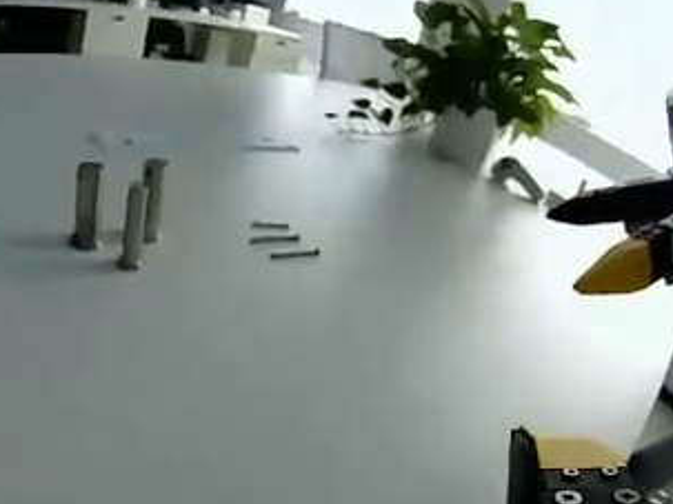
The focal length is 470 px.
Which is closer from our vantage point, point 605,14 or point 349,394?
point 349,394

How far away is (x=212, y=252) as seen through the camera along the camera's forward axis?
37.3cm

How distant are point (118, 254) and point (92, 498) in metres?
0.204

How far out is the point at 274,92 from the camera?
3.321 ft

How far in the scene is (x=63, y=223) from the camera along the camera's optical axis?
335 millimetres

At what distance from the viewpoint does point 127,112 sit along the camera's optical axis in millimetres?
618

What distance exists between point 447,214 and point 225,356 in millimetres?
441

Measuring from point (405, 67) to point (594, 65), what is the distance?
6.106 feet

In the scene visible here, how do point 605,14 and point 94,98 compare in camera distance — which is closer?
point 94,98

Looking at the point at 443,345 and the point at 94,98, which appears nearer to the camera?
the point at 443,345

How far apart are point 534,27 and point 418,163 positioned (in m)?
0.365

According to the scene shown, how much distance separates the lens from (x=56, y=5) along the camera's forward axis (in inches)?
89.55

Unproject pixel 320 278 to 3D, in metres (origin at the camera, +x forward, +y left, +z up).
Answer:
(0.395, 0.013, -0.022)

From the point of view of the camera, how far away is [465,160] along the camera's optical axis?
93.4cm

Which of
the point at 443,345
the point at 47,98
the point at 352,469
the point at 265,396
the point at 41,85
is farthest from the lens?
the point at 41,85

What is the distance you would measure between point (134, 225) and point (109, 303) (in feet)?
0.192

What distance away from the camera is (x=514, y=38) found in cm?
83.8

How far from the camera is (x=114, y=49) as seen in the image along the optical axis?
2.463m

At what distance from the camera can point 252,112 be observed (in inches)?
31.55

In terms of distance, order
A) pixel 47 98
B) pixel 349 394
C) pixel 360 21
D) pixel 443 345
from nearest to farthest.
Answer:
pixel 349 394
pixel 443 345
pixel 47 98
pixel 360 21

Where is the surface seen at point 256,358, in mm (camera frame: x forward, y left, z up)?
(287, 49, -68)

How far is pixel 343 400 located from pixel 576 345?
294 millimetres

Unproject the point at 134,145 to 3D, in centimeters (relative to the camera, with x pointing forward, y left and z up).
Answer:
(51.6, 24.1, 12.9)
